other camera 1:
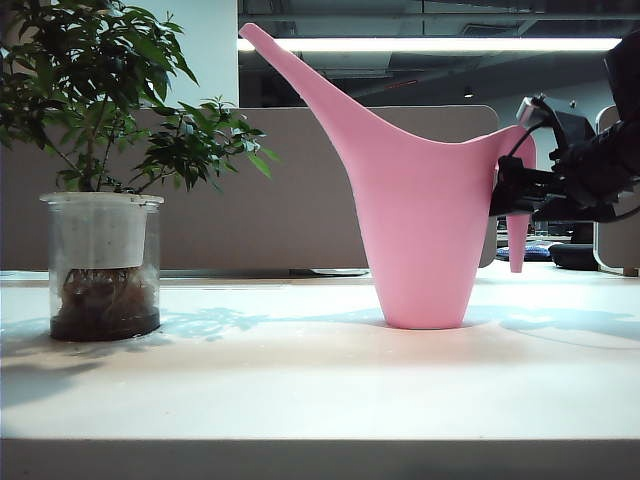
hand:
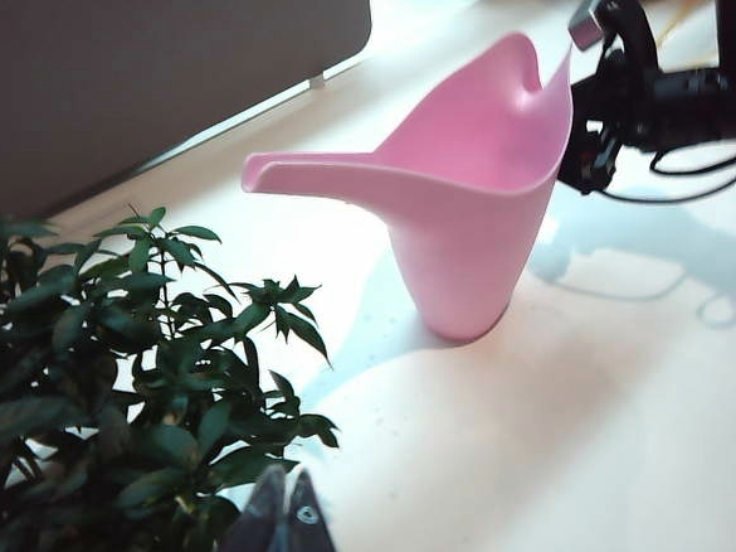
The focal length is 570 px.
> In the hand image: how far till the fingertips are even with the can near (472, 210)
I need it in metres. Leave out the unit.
0.281
